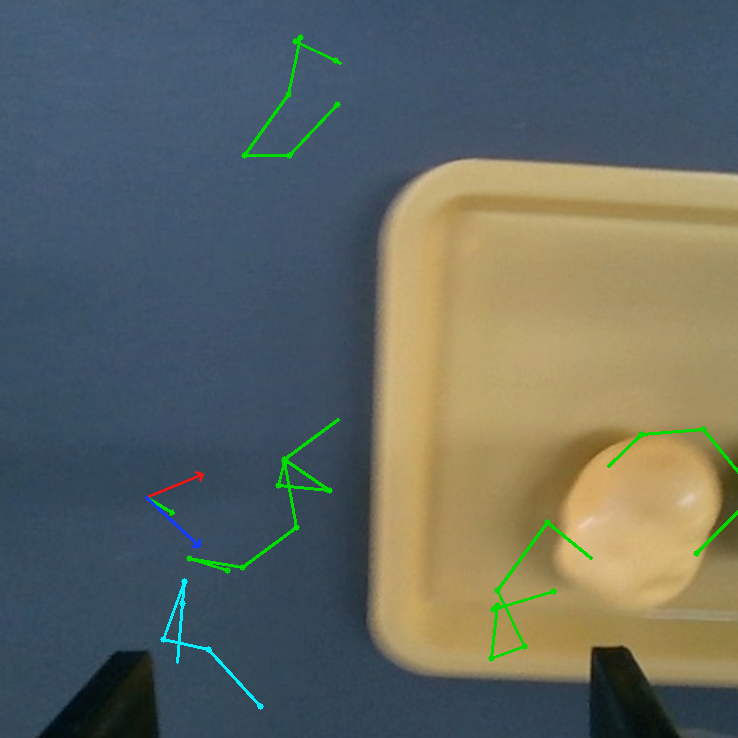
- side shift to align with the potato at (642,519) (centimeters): 11.3 right
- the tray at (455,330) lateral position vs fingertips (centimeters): 2.6 right
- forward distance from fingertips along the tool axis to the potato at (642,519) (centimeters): 18.5
